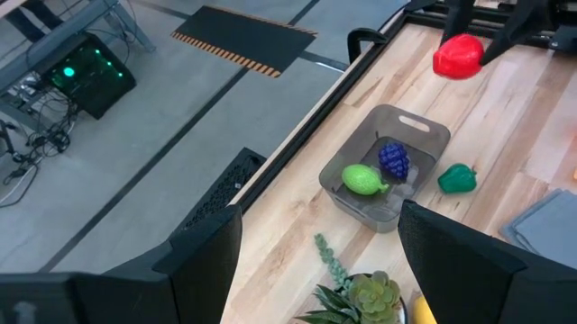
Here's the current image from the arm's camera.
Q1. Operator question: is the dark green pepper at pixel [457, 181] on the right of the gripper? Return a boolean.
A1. True

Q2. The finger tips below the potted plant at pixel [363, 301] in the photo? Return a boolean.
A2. False.

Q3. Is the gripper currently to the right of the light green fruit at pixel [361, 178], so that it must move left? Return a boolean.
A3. False

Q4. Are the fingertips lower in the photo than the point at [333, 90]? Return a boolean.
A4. True.

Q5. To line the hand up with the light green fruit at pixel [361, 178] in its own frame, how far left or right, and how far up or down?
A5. 0.108 metres right; 0.135 metres down.

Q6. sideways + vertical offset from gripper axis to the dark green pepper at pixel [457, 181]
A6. 0.250 metres right; 0.125 metres down.

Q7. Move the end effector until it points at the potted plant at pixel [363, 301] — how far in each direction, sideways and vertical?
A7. 0.081 metres right; 0.235 metres down.

